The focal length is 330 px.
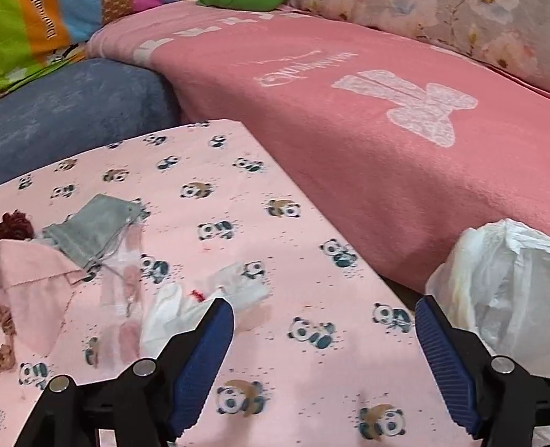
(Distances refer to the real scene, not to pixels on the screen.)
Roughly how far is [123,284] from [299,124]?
322mm

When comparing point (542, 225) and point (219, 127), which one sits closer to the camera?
point (542, 225)

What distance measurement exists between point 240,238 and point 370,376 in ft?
0.559

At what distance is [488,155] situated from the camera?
1.227 ft

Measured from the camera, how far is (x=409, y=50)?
0.717m

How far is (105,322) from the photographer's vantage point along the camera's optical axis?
9.31 inches

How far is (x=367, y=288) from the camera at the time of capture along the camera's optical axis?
273mm

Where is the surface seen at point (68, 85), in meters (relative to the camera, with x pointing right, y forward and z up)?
(-0.525, 0.629, 0.327)

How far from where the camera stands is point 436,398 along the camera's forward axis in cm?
19.8

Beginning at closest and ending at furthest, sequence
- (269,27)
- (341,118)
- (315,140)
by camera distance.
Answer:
(341,118) < (315,140) < (269,27)

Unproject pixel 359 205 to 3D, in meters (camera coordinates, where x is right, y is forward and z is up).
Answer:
(0.121, 0.457, 0.026)

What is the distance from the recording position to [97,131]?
22.45 inches

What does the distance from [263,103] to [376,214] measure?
240 millimetres

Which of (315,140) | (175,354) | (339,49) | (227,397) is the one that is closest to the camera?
(175,354)

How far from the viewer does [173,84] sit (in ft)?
2.053

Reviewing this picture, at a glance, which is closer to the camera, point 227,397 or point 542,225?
point 227,397

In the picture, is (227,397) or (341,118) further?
(341,118)

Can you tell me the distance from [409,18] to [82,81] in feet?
3.096

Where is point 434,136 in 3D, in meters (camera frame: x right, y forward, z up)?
(0.211, 0.387, 0.117)

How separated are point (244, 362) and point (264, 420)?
0.046m

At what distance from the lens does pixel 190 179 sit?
14.51 inches

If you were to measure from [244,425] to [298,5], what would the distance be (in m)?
1.252

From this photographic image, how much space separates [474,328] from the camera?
0.657 feet
